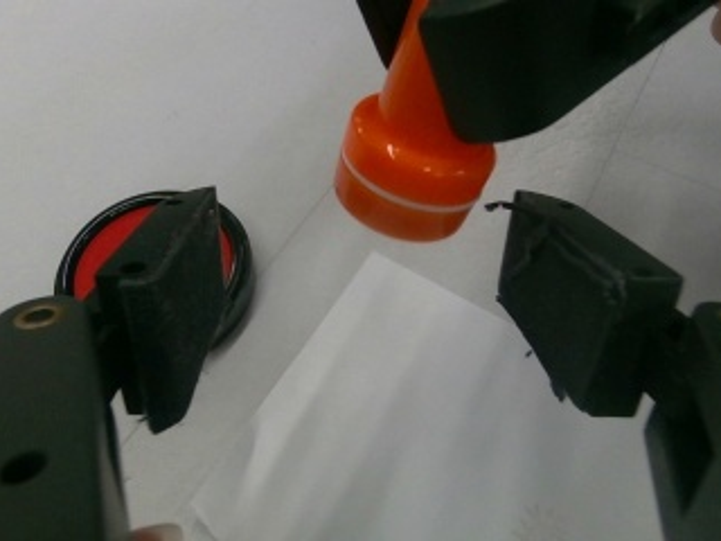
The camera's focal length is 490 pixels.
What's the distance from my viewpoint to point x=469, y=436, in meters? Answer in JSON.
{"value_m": 0.154}
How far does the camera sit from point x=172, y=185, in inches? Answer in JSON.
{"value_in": 8.0}
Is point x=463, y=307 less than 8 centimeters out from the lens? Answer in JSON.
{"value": false}
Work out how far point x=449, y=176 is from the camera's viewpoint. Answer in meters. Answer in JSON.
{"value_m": 0.079}
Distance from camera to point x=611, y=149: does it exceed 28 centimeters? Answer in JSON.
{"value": false}
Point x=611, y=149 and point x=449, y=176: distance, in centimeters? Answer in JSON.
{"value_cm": 17.3}
